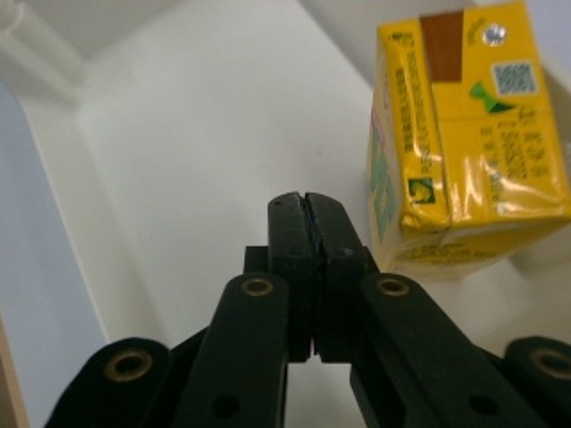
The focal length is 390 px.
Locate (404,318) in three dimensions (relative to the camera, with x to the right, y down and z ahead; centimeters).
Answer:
(2.0, 1.8, 6.5)

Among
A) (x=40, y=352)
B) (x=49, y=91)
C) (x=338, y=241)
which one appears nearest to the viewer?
(x=338, y=241)

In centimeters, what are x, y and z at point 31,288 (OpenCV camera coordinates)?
(-15.5, 4.5, 23.2)

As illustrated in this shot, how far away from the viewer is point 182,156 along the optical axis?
0.237 metres

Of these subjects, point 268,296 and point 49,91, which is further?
point 49,91

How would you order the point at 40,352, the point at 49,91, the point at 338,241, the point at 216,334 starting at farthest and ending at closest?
the point at 49,91 > the point at 40,352 > the point at 338,241 > the point at 216,334

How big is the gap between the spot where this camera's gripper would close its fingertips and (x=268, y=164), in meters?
0.118

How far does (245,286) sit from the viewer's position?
0.242ft

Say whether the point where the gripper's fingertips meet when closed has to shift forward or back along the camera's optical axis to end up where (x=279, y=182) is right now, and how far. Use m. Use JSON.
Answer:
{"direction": "forward", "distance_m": 0.107}

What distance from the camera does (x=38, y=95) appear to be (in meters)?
0.238

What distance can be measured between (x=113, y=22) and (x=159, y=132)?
84 millimetres

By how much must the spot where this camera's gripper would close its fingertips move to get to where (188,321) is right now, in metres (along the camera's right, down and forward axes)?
(-0.059, 0.051, 0.094)

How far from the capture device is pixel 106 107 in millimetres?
258

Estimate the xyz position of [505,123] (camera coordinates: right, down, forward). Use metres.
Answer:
(0.054, -0.022, 0.096)

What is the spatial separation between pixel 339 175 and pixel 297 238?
0.132 meters

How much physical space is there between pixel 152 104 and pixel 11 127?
0.363 ft

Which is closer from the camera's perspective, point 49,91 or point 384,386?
point 384,386

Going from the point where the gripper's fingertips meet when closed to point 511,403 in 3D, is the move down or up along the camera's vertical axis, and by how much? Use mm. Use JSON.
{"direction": "down", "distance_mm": 18}

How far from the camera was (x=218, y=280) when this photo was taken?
210 mm

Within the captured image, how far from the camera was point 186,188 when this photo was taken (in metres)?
0.230

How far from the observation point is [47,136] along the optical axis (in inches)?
9.13

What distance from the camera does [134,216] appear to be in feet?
0.756

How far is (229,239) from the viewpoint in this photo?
215 millimetres

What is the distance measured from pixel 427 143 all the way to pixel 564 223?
3.8 centimetres

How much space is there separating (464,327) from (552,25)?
17.5 centimetres

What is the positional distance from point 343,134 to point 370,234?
2.37 inches
